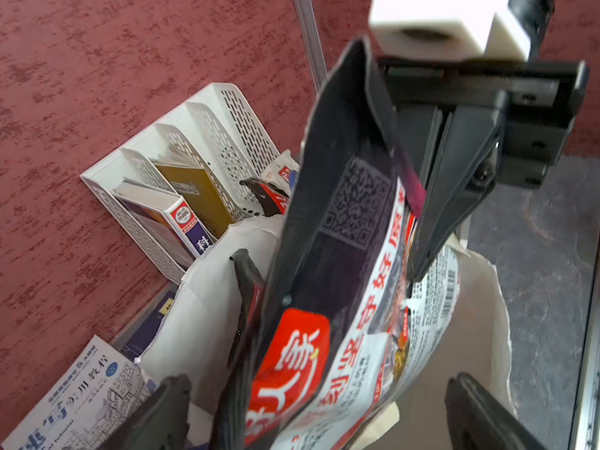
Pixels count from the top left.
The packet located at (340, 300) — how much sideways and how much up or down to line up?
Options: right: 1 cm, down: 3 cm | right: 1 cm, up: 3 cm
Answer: right: 1 cm, up: 3 cm
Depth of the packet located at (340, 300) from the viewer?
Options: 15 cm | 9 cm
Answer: 9 cm
